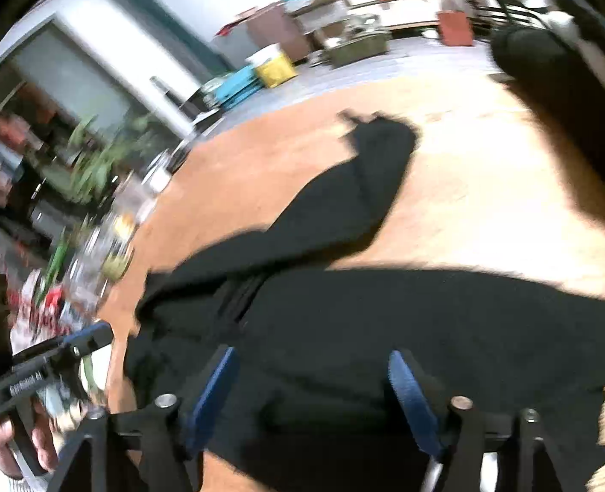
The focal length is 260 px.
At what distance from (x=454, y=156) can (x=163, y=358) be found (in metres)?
0.407

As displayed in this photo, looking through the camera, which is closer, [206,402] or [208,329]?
[206,402]

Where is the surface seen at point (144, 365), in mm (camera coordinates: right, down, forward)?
(-205, 147, 267)

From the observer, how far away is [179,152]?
2.172 ft

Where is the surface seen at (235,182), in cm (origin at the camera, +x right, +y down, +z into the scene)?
(-11.3, -10.8, 42.5)

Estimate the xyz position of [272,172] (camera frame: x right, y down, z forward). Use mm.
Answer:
(-45, -110, 382)

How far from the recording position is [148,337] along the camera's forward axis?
290 millimetres

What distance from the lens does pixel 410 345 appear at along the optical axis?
0.529ft

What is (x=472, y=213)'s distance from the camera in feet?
0.656

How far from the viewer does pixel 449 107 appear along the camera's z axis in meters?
0.286

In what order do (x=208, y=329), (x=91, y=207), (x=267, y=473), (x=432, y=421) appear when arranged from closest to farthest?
(x=432, y=421) → (x=267, y=473) → (x=208, y=329) → (x=91, y=207)

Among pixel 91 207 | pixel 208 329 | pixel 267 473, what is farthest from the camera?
pixel 91 207

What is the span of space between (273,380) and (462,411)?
167mm

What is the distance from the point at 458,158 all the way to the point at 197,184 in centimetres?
47.0

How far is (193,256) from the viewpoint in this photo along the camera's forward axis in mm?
271

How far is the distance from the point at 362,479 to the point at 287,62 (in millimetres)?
2409

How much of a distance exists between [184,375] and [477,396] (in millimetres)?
274

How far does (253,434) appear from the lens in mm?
176

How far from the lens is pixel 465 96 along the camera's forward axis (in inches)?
11.21

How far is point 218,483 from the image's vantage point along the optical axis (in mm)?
166

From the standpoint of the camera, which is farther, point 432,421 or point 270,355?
point 270,355

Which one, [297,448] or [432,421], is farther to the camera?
[297,448]
